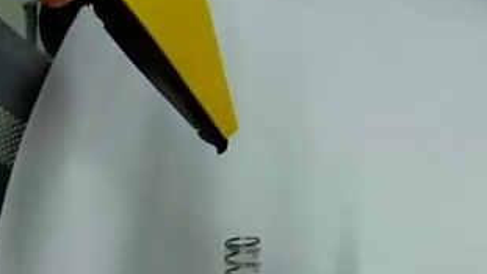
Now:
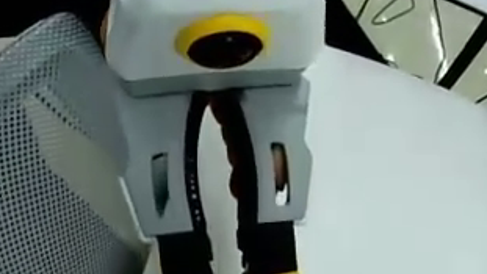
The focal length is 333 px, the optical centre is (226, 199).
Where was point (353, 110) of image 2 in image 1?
out of view
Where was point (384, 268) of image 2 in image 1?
[367, 148]
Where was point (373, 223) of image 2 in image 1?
[335, 83]
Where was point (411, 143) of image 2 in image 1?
out of view
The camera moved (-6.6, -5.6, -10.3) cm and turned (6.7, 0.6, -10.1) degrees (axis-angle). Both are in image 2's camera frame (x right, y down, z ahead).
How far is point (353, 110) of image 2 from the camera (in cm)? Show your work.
In image 1: out of view, so can't triangulate
Depth by eye ≈ 34.7 cm
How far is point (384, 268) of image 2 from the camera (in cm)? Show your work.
In image 1: (367, 148)
Lens distortion: too large to triangulate
Depth by eye ≈ 27.0 cm
